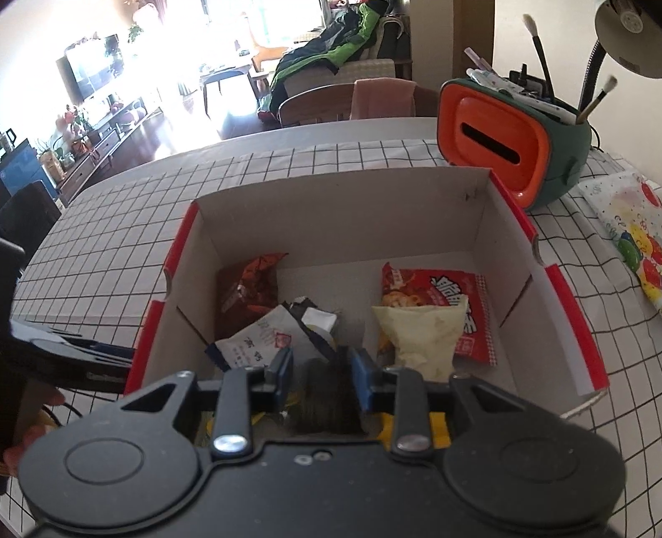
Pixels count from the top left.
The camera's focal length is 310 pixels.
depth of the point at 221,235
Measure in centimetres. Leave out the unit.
29.7
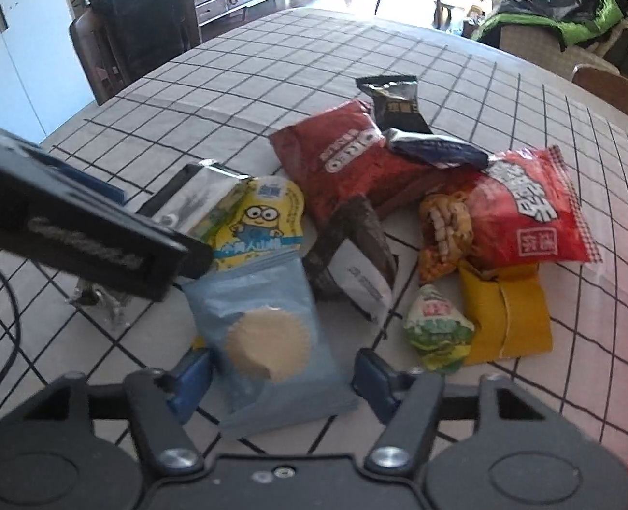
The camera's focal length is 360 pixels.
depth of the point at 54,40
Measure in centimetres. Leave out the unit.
124.8
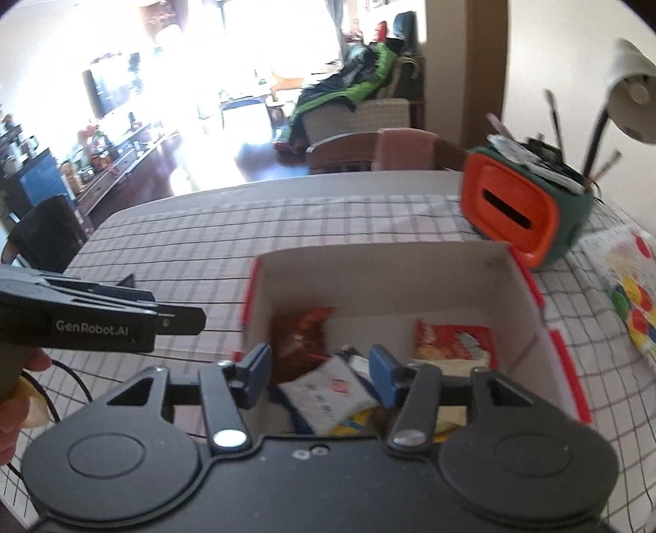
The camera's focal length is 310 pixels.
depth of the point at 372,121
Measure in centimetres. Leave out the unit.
175.5
